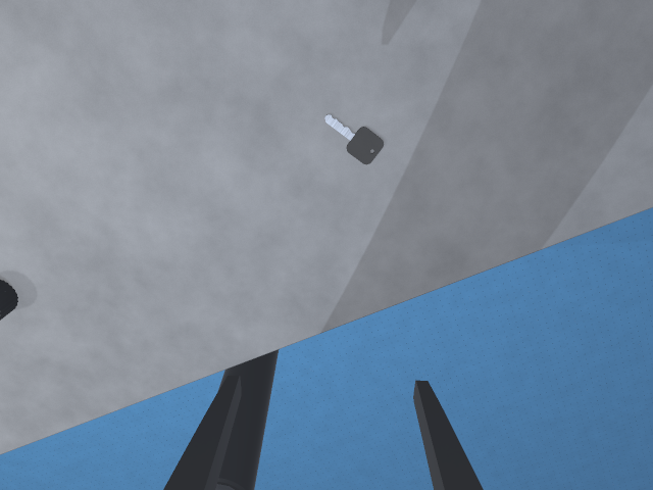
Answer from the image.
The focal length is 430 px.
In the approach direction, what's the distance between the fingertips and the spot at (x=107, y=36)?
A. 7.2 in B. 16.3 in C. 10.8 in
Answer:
C. 10.8 in
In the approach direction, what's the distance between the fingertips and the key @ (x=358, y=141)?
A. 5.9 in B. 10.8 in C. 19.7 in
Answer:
B. 10.8 in
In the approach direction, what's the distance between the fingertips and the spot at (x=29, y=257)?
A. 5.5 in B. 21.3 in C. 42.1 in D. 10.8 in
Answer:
D. 10.8 in
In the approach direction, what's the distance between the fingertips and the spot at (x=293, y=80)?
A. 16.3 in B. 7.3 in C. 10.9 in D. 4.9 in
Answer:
C. 10.9 in
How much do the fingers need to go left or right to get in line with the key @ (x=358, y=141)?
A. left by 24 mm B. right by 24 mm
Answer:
B. right by 24 mm
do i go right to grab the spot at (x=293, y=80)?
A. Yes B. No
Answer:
B. No
